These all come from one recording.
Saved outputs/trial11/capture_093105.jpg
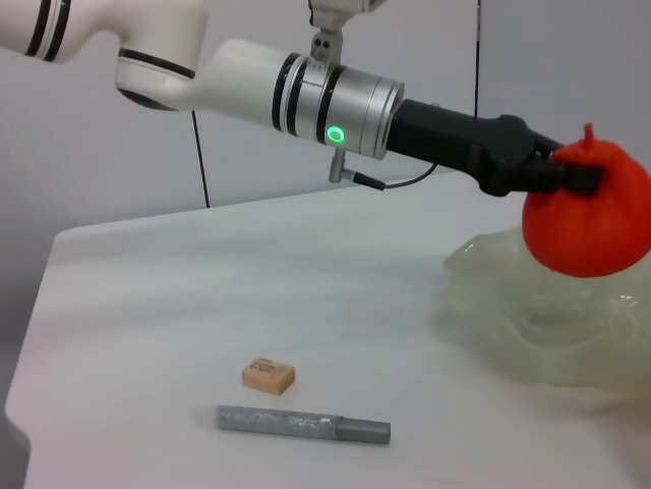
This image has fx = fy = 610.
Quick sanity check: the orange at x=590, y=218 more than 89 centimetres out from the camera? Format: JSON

{"answer": false}

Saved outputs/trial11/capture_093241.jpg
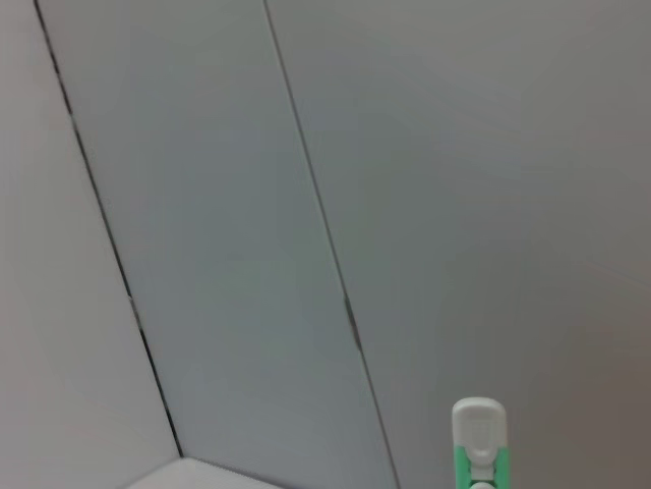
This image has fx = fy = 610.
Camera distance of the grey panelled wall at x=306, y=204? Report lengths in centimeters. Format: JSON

{"answer_cm": 52.3}

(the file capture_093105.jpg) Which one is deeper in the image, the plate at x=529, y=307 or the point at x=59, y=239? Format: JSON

{"answer": "point at x=59, y=239"}

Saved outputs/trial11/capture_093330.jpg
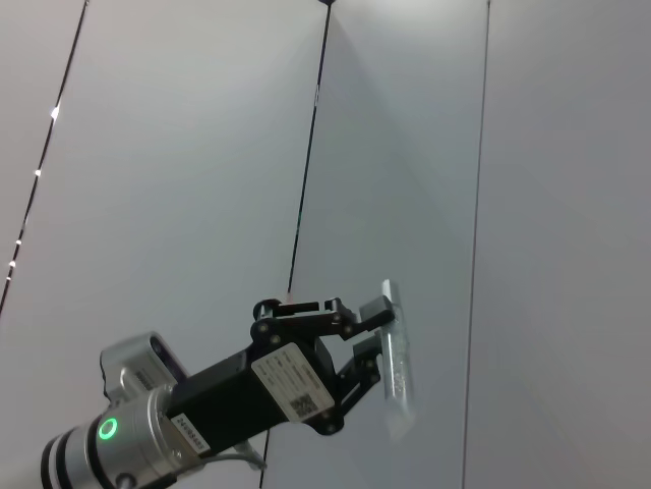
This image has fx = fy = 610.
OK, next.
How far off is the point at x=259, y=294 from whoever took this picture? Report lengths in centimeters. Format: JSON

{"answer_cm": 99.1}

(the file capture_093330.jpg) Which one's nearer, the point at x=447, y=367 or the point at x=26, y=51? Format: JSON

{"answer": "point at x=447, y=367"}

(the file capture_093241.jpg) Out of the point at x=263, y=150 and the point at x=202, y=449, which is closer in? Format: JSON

{"answer": "point at x=263, y=150"}

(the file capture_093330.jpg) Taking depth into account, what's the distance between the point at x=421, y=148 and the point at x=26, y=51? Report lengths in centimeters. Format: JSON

{"answer_cm": 55.9}

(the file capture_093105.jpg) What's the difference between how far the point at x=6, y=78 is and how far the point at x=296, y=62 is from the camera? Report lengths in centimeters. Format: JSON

{"answer_cm": 27.9}

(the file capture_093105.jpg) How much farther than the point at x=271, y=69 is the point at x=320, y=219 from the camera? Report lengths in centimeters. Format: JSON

{"answer_cm": 33.1}

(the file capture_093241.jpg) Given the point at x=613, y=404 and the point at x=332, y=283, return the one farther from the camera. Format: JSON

{"answer": "point at x=332, y=283"}

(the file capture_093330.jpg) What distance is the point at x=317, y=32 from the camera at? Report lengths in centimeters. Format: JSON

{"answer_cm": 115.4}

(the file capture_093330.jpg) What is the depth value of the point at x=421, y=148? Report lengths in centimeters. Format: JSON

{"answer_cm": 82.4}

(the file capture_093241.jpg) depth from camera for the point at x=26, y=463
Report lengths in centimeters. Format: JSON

{"answer_cm": 72.3}

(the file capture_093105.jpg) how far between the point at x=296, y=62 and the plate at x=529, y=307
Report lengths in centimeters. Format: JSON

{"answer_cm": 27.7}

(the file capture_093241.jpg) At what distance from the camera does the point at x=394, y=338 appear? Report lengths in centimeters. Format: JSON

{"answer_cm": 49.5}

